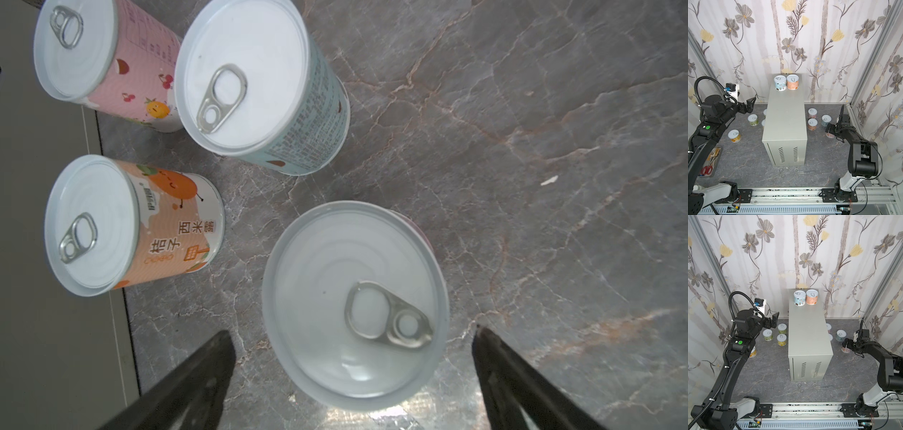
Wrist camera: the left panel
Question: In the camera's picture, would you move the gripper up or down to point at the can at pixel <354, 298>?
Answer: up

